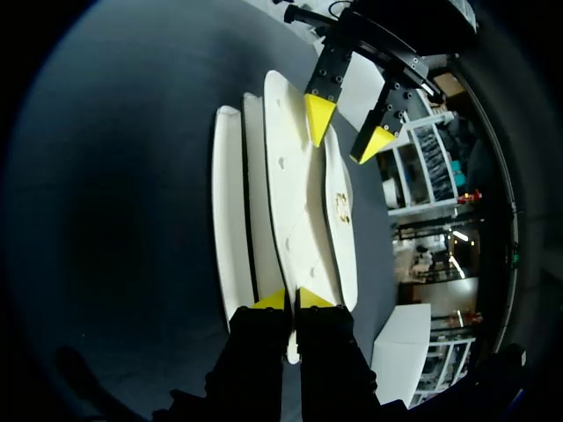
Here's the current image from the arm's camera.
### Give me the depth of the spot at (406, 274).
~3.217 metres

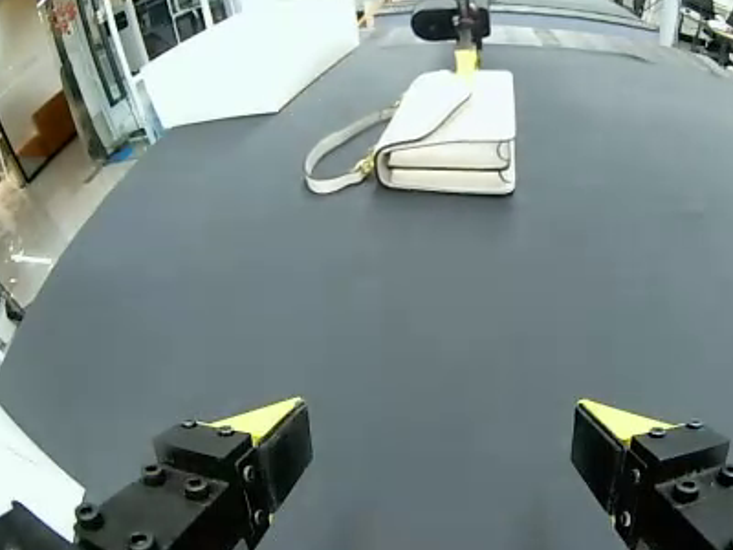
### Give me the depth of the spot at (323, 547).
~0.189 metres

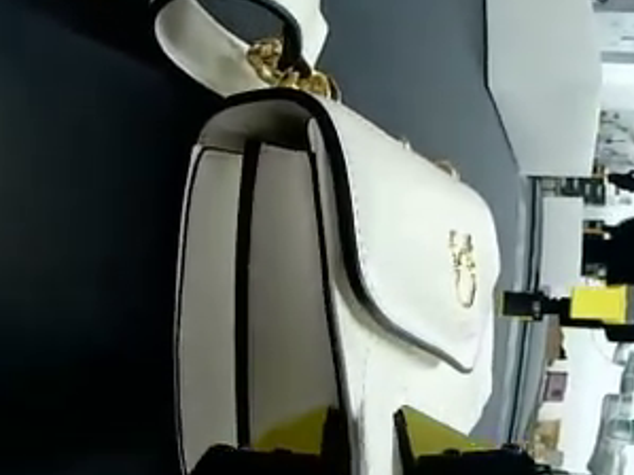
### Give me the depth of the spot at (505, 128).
~0.604 metres

